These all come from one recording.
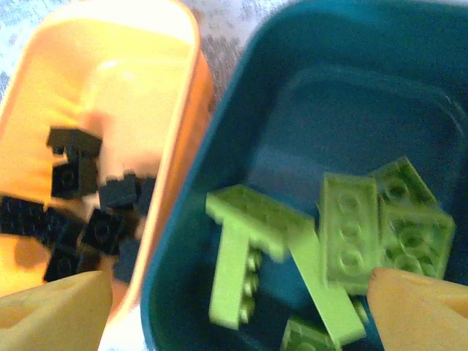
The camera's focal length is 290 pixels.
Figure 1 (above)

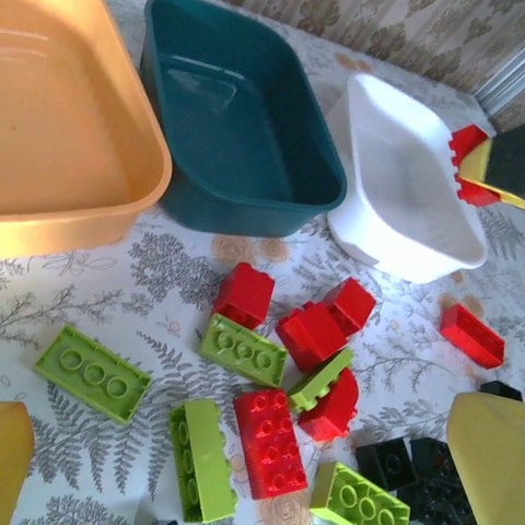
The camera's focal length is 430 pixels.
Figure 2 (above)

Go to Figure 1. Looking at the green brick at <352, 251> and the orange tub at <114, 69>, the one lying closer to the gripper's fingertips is the green brick.
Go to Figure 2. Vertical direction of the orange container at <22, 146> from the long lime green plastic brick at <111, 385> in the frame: up
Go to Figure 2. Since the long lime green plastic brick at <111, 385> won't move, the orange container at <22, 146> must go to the right in the image to meet it.
